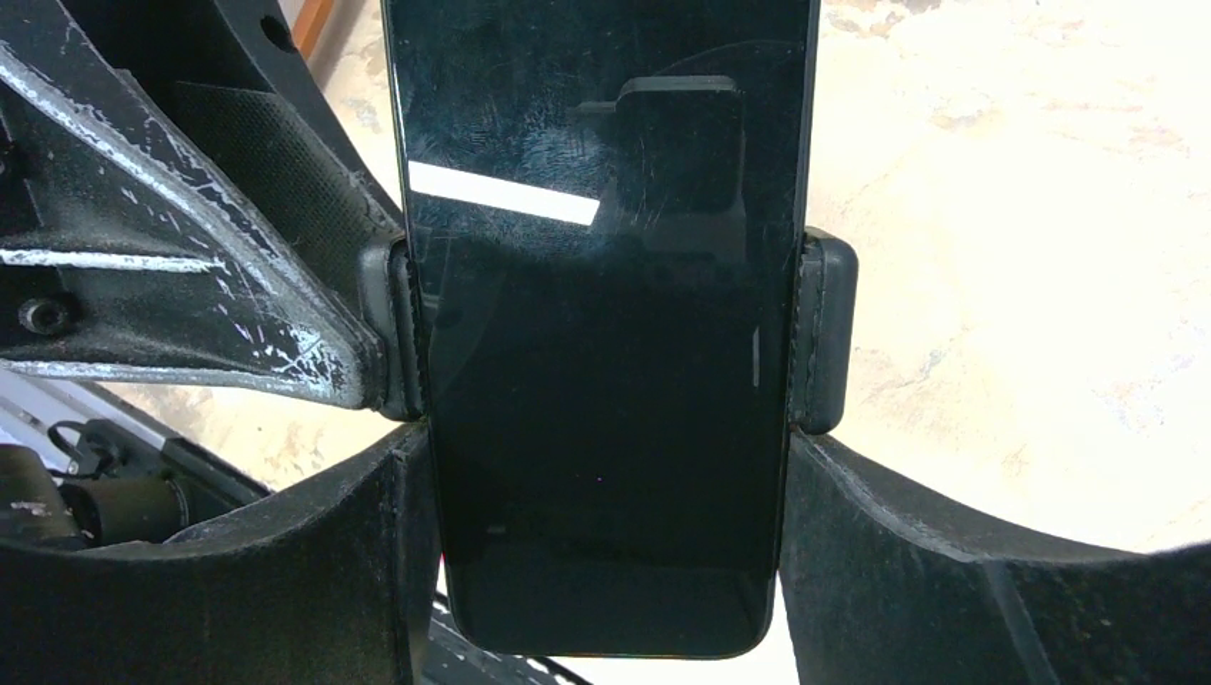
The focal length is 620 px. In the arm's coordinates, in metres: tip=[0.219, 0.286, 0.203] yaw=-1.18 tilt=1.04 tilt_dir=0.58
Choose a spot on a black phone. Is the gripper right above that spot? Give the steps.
Black phone: at (603, 114)
Going straight down, the gripper lands at: (610, 415)
Error right in the picture ≈ 0.015 m
Error up in the picture ≈ 0.049 m
Picture right, in the arm's axes = (cos(yaw), sin(yaw)) = (cos(-1.18), sin(-1.18)) = (0.381, -0.925)
Picture up, in the arm's axes = (-sin(yaw), cos(yaw)) = (0.925, 0.381)
Move = error right × picture right + error up × picture up = 0.015 × (0.381, -0.925) + 0.049 × (0.925, 0.381) = (0.051, 0.005) m
Target = tip + move = (0.219, 0.286) + (0.051, 0.005) = (0.270, 0.291) m
Length of the move = √(0.051² + 0.005²) = 0.051 m
Lined up (within 0.02 m)? 0.051 ≥ 0.02, so no
